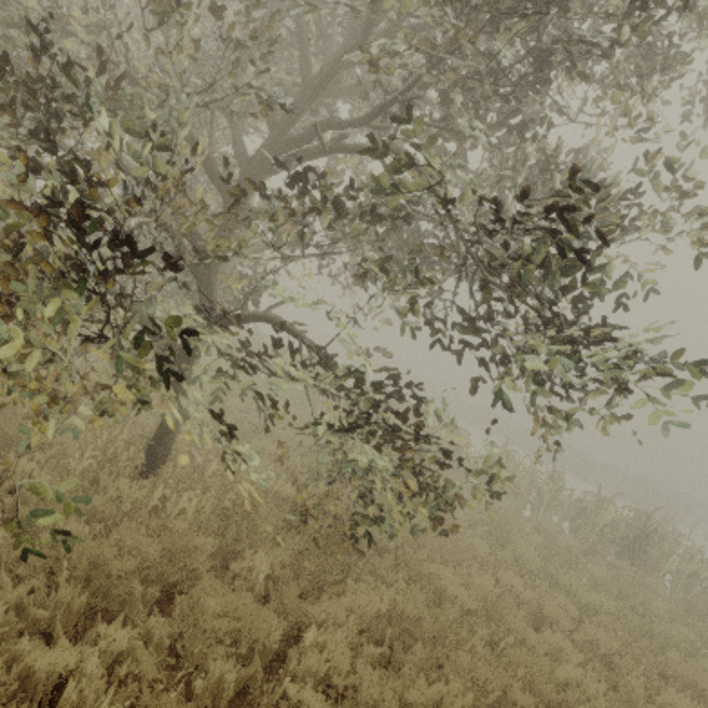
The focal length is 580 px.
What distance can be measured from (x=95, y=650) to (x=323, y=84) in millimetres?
6355

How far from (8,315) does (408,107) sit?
2.74 metres

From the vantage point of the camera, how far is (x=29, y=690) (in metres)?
3.71

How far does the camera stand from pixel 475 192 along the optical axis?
13.9 feet

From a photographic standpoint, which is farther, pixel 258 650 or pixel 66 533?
pixel 258 650

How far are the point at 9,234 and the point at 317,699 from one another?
4224 mm

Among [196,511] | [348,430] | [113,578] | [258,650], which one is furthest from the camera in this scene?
[196,511]

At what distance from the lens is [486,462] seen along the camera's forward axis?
6.65 m

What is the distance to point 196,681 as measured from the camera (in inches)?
168

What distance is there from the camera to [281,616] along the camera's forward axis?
542 centimetres

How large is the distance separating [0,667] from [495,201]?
4.08 m

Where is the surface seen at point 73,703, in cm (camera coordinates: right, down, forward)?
(-178, 220, 355)

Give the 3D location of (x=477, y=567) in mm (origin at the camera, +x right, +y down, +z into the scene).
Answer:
(1976, 3488, 9604)

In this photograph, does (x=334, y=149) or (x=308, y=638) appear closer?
(x=308, y=638)

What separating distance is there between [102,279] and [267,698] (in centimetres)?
365

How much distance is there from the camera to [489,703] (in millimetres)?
5862

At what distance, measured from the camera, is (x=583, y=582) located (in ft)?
39.1

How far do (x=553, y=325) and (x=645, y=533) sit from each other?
13.5 m

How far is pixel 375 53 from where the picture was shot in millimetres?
4791

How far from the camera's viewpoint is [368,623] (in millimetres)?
6682

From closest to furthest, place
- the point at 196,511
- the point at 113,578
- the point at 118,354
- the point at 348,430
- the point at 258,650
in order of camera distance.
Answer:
the point at 118,354 < the point at 113,578 < the point at 258,650 < the point at 348,430 < the point at 196,511

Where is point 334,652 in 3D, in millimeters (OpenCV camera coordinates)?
(-196, 2683, 5202)

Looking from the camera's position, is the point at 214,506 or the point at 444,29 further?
the point at 214,506
